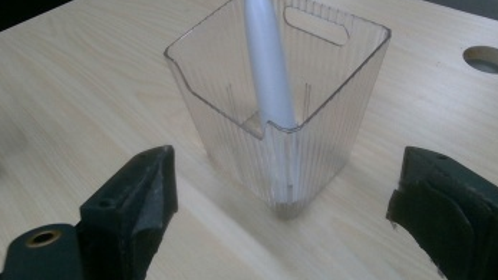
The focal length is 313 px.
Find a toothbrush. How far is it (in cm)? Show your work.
Pixel: (267, 56)
Endpoints: (248, 52), (282, 46)
Span in the image = √((282 − 248)² + (52 − 46)²) = 35 px
Physical span ≈ 2.3 cm
Distance from the camera = focal length × physical span ÷ span in the image = 313 × 2.3 ÷ 35 = 20.6 cm
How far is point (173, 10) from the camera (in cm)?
44.6
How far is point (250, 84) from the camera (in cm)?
27.1
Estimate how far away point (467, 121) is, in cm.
28.0
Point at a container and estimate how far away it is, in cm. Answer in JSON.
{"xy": [329, 143], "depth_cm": 19.3}
